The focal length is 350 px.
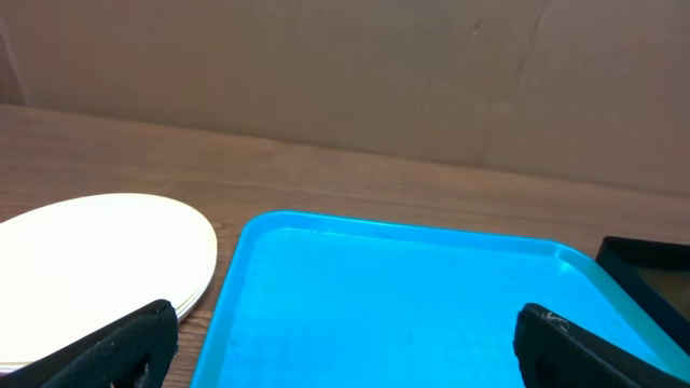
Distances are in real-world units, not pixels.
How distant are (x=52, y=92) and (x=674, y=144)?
1096 millimetres

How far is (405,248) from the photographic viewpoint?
399 millimetres

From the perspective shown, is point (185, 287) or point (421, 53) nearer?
point (185, 287)

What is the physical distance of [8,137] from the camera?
45.7cm

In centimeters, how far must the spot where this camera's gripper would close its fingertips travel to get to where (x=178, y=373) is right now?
20.1

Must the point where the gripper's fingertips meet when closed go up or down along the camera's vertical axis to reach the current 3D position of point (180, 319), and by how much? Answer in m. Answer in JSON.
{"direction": "down", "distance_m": 0.059}

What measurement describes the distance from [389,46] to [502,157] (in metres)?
0.299

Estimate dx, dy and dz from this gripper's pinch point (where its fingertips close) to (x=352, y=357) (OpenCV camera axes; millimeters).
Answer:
(5, 91, 173)

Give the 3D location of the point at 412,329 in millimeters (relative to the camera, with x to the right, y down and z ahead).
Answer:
(56, 116, 302)

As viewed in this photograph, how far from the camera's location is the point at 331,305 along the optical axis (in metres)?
0.309

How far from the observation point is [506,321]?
1.071ft

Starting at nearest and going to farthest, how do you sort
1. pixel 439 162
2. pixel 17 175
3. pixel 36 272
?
1. pixel 36 272
2. pixel 17 175
3. pixel 439 162

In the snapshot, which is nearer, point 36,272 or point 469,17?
point 36,272

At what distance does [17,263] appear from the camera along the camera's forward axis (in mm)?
280

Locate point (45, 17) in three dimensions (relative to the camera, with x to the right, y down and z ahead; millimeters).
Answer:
(-435, -256, 502)

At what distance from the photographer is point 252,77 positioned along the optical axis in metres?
0.554

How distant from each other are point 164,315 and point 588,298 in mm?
428

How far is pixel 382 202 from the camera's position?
1.585 feet

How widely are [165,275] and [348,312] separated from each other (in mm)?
161

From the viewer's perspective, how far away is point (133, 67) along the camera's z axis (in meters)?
0.539

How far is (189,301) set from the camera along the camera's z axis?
0.867 feet

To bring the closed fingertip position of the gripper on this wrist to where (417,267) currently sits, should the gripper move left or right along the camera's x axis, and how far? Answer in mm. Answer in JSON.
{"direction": "right", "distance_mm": 76}

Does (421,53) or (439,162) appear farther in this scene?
(439,162)

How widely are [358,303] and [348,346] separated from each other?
0.047 m

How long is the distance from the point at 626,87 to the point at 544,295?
1.492ft

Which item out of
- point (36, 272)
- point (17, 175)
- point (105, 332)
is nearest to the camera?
point (105, 332)

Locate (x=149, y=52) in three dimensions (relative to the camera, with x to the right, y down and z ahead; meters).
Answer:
(-0.301, -0.218, 0.529)
